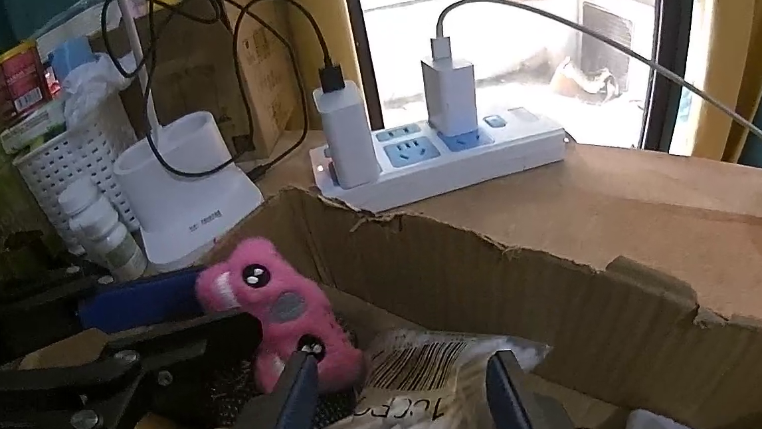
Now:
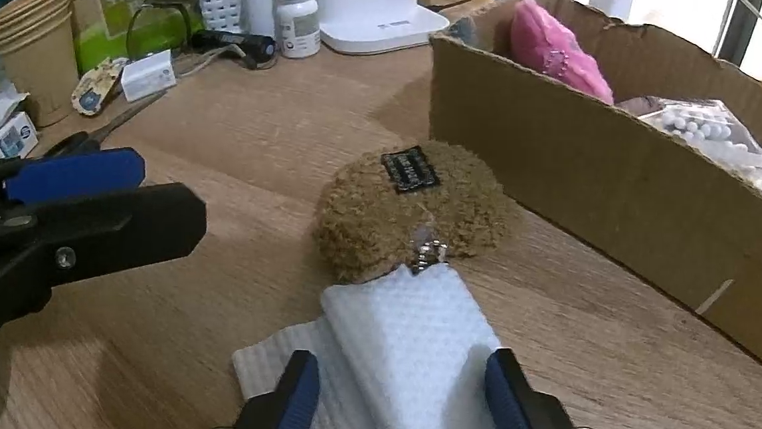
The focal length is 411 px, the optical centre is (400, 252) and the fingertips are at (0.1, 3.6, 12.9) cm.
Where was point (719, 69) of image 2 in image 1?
[510, 255]
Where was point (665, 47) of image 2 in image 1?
[432, 237]
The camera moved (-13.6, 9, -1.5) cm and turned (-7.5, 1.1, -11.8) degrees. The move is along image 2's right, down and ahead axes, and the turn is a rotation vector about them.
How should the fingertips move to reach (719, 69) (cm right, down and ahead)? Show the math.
In image 1: (510, 255)
Lens distortion: too large to triangulate
Estimated depth ≈ 15.6 cm
Right of the camera ≈ 17.3 cm
Down from the camera ≈ -10.0 cm
From the fingertips = (right, down, depth) − fingertips = (17.3, -10.0, 15.6) − (0.1, 3.6, 12.9) = (17.2, -13.6, 2.7) cm
Between the fingers? no
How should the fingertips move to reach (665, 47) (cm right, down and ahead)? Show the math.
In image 1: (432, 237)
Lens distortion: too large to triangulate
Estimated depth ≈ 17.2 cm
Right of the camera ≈ 14.7 cm
Down from the camera ≈ -11.4 cm
From the fingertips = (right, down, depth) − fingertips = (14.7, -11.4, 17.2) − (0.1, 3.6, 12.9) = (14.6, -15.0, 4.3) cm
Between the fingers? no
